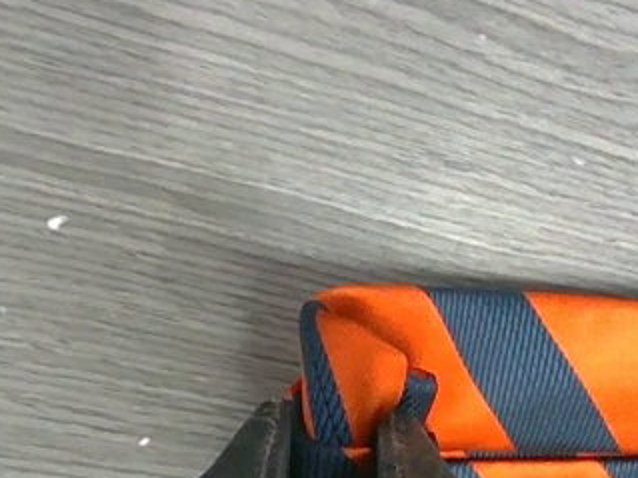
Q: depth from camera for pixel (x=87, y=387)
Give it in centimeters.
A: Approximately 16.4 cm
Q: Is pixel (x=115, y=477) or pixel (x=323, y=367) the nearer one?
A: Pixel (x=323, y=367)
Q: the depth at pixel (x=67, y=377)? Give it in centimeters.
A: Approximately 16.3 cm
Q: 20 cm: is pixel (x=67, y=119) farther than that from the camera?
A: No
Q: Tell me how far it is between pixel (x=125, y=397) and pixel (x=323, y=367). Give it in centimeters.
A: Approximately 4.9 cm
Q: What depth does the camera see pixel (x=125, y=397) at? Give it in centimeters.
A: Approximately 16.6 cm
